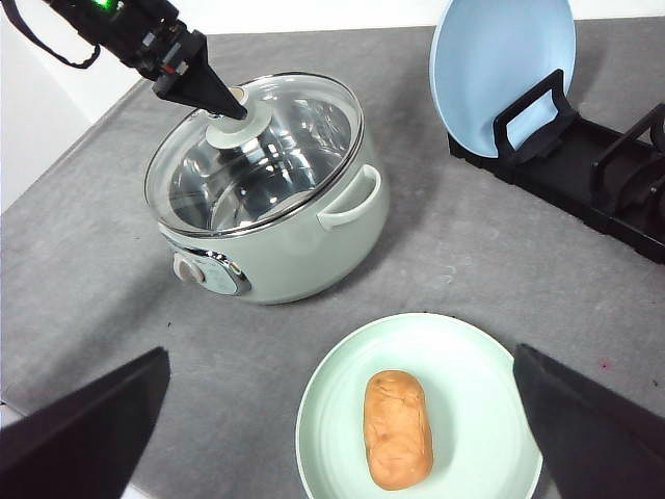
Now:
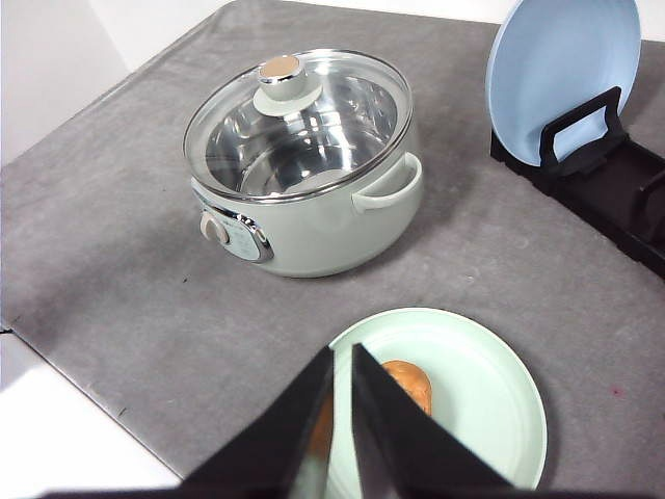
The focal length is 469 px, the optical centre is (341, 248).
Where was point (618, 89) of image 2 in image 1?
[560, 71]
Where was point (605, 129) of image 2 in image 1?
[555, 111]
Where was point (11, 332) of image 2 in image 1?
[5, 404]
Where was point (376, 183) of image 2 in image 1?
[339, 199]
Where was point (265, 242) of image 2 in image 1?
[240, 275]
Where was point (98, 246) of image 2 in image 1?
[78, 304]
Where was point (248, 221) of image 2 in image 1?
[220, 257]
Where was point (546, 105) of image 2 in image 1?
[493, 97]
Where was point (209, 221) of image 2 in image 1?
[182, 263]
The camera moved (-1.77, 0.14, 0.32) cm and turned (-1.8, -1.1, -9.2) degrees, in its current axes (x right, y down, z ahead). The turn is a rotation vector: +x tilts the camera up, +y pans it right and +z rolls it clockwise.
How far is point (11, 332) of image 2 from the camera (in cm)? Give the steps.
In image 1: (5, 404)
Lens distortion: small
Without the rotation = (5, 404) rotated by (1.8, 1.1, 9.2) degrees = (2, 332)
Parallax in x = 2 - 11 = -9 px, too small to triangulate
Depth ~ 56.4 cm
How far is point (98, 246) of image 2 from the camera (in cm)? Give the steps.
In image 1: (78, 304)
Lens distortion: small
Without the rotation = (78, 304) rotated by (1.8, 1.1, 9.2) degrees = (86, 247)
Parallax in x = 86 - 98 = -12 px
Pixels from centre = 86 - 341 = -255 px
Depth = (focal length * move right - pixels from centre * move ahead) / parallax = (469 * (-1.77) - (-255) * 0.32) / (-12) = (-830.13 - (-81.6)) / (-12) = -748.53 / (-12) = 62.4 cm
